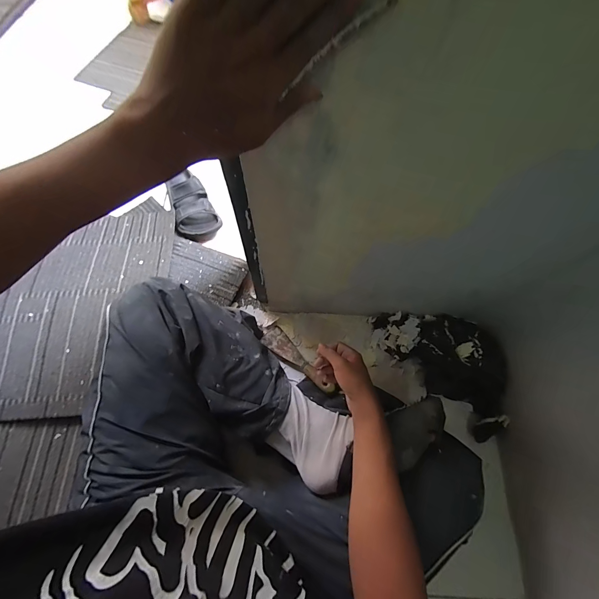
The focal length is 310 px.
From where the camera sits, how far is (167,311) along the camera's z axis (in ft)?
1.719

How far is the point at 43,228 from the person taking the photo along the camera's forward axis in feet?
0.847

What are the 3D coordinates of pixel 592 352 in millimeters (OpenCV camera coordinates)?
(519, 94, 541)

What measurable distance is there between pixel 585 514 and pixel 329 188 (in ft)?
2.068

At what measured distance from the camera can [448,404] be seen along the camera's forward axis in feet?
2.153

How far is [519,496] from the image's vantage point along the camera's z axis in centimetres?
58.2

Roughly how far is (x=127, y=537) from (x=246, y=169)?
1.166 feet

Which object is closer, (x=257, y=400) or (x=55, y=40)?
(x=257, y=400)

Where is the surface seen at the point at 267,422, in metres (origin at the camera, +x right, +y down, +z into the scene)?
(-0.054, 0.209, 0.518)

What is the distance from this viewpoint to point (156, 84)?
8.34 inches

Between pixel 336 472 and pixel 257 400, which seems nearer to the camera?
pixel 336 472

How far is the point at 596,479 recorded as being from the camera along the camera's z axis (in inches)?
18.74

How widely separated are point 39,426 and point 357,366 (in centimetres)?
64.6

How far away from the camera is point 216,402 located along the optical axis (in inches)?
20.57

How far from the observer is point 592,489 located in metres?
0.477

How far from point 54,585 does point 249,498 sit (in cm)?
32.8

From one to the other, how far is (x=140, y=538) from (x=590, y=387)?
2.269ft

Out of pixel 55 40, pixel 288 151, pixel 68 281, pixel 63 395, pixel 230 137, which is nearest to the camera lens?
pixel 230 137

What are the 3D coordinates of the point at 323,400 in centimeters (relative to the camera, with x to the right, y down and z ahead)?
(5.2, 21.6, 65.1)

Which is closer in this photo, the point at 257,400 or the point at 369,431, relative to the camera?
the point at 369,431

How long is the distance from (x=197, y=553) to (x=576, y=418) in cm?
62.9

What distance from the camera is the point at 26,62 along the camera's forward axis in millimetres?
1266

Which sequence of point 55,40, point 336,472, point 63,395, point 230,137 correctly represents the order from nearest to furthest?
point 230,137, point 336,472, point 63,395, point 55,40
